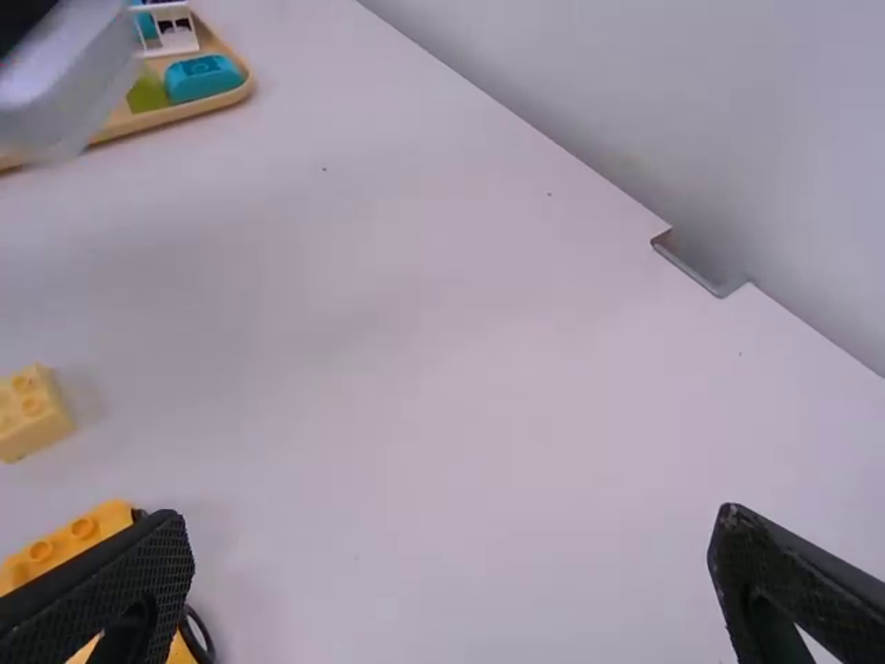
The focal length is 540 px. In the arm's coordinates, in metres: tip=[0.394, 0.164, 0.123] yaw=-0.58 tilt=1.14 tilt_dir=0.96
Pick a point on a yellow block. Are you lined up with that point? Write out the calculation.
Yellow block: pixel (35, 418)
Spot straight below the gripper: below the picture
Error right in the picture ≈ -0.194 m
Error up in the picture ≈ 0.104 m
Picture right, in the arm's axes = (cos(yaw), sin(yaw)) = (cos(-0.58), sin(-0.58)) = (0.836, -0.548)
Picture up, in the arm's axes = (-sin(yaw), cos(yaw)) = (0.548, 0.836)
Move = error right × picture right + error up × picture up = -0.194 × (0.836, -0.548) + 0.104 × (0.548, 0.836) = (-0.105, 0.193) m
New position = tip + move = (0.394, 0.164) + (-0.105, 0.193) = (0.289, 0.357) m
Distance to move = √((-0.105)² + 0.193²) = 0.220 m
Lined up (within 0.02 m)? 0.220 ≥ 0.02, so no
